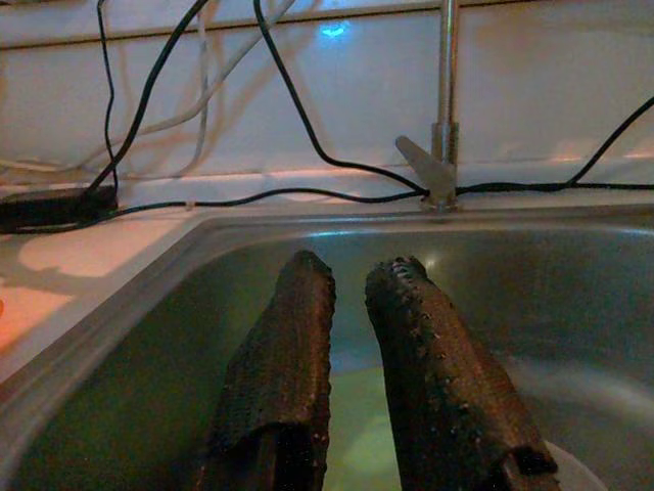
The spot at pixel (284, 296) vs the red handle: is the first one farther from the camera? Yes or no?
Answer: No red handle in view.
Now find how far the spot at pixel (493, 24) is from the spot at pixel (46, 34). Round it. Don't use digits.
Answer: Forty-seven centimetres.
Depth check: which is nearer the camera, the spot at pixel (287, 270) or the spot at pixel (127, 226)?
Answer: The spot at pixel (287, 270).
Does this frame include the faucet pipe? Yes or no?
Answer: Yes.
